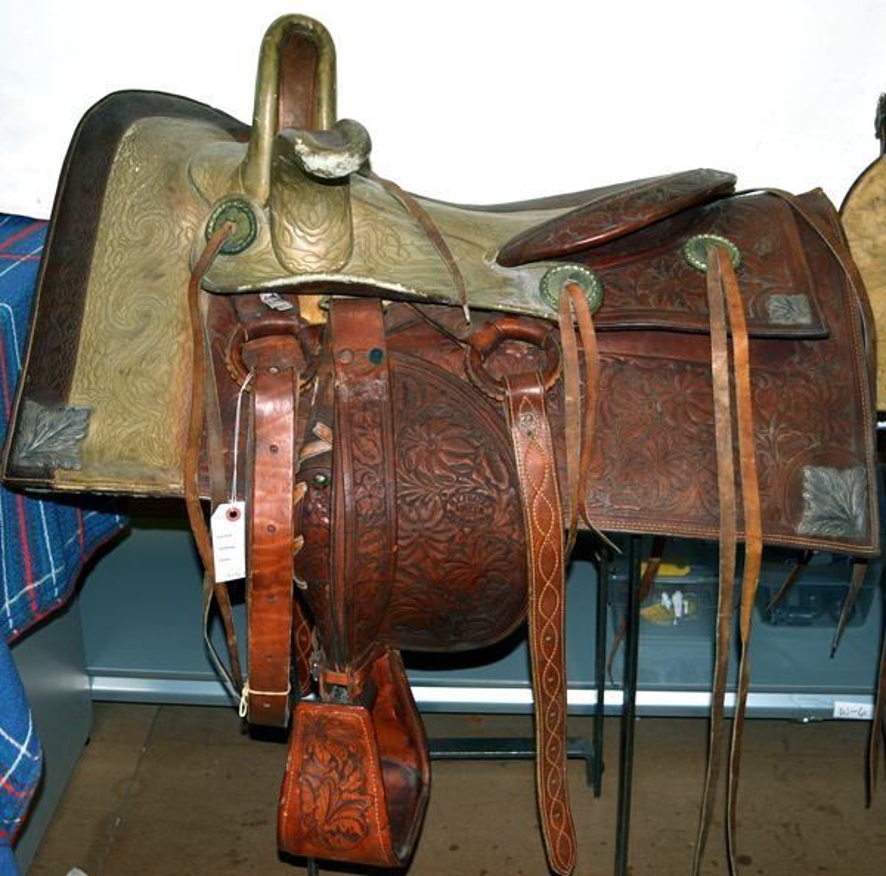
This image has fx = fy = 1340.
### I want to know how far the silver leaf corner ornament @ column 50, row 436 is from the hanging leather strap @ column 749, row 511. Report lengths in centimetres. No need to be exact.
It's about 61 cm.

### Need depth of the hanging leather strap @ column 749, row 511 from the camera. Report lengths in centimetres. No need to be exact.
Approximately 114 cm.

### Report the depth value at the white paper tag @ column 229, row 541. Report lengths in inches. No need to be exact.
About 45 in from the camera.

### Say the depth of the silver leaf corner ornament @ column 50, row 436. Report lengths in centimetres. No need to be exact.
Close to 118 cm.

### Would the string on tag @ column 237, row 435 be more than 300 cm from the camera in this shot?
Nope

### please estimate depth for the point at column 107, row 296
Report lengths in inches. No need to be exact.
That's 48 in.

